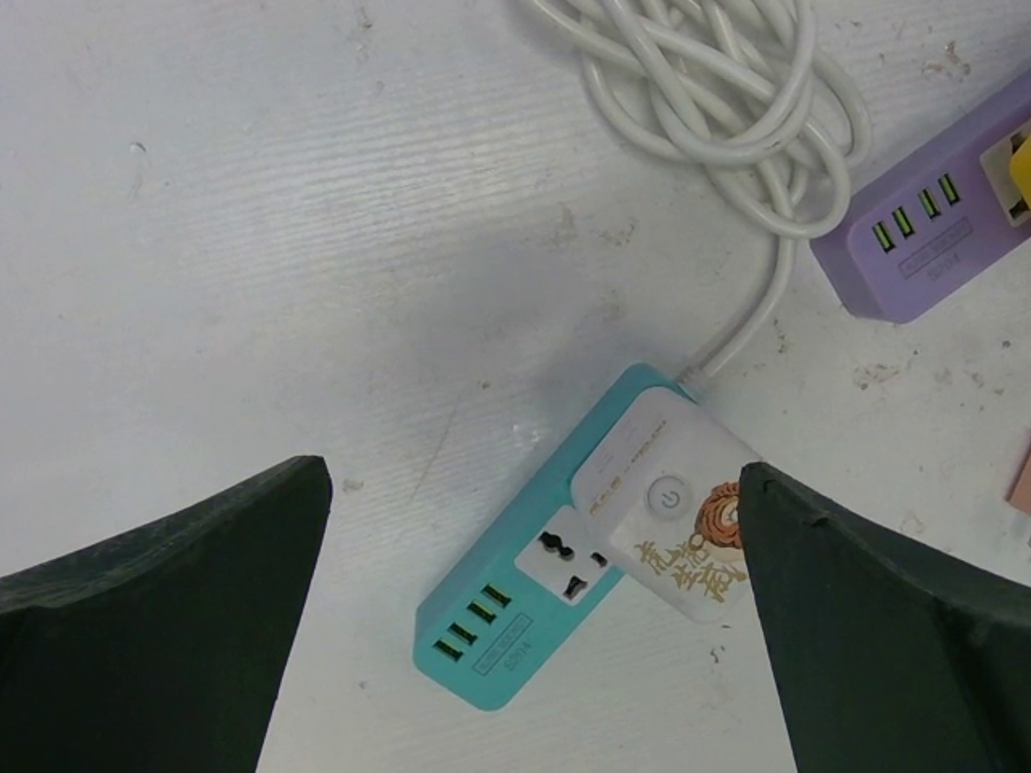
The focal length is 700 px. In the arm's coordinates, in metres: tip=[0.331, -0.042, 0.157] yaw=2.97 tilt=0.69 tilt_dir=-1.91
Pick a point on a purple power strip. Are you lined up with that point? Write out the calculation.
Purple power strip: pixel (931, 226)
Going straight down, the gripper lands at: (500, 362)
Offset right in the picture: about 0.169 m
Offset up in the picture: about 0.057 m
Picture right, in the arm's axes = (cos(yaw), sin(yaw)) = (cos(2.97), sin(2.97)) = (-0.985, 0.171)
Picture up, in the arm's axes = (-sin(yaw), cos(yaw)) = (-0.171, -0.985)
Move = offset right * picture right + offset up * picture up = 0.169 * (-0.985, 0.171) + 0.057 * (-0.171, -0.985) = (-0.176, -0.027) m
Goal = tip + move = (0.331, -0.042) + (-0.176, -0.027) = (0.155, -0.069) m
Length of the move = sqrt((-0.176)^2 + (-0.027)^2) = 0.178 m
Lined up (within 0.02 m)? 0.178 >= 0.02, so no
